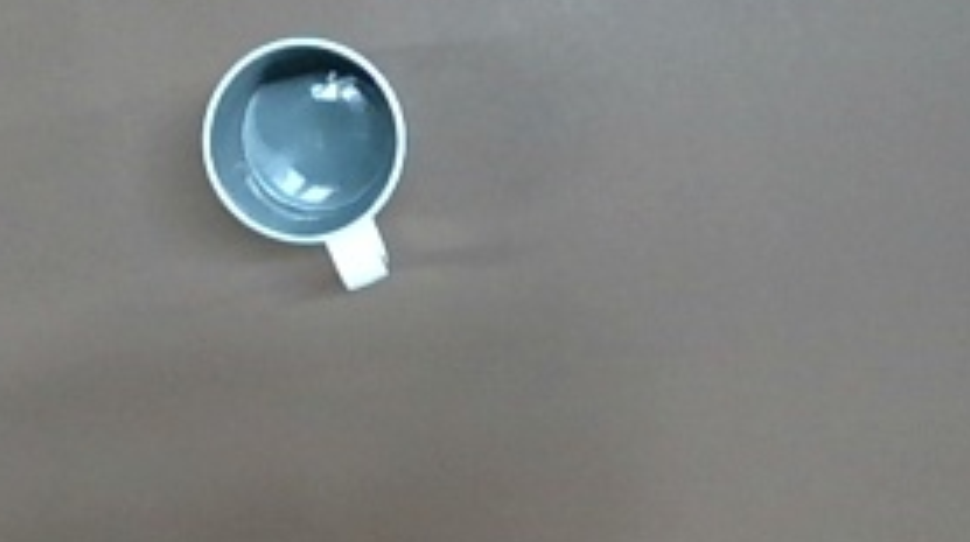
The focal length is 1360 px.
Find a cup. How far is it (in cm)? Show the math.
Location: (299, 124)
Opposite edges: (288, 244), (319, 40)
Span in pixels = √((319 − 288)² + (244 − 40)²) = 206 px
Actual span ≈ 9.0 cm
Depth = focal length × actual span ÷ span in pixels = 1360 × 9.0 ÷ 206 = 59.4 cm
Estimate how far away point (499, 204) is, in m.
0.640
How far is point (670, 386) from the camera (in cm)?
64.8
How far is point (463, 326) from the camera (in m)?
0.648
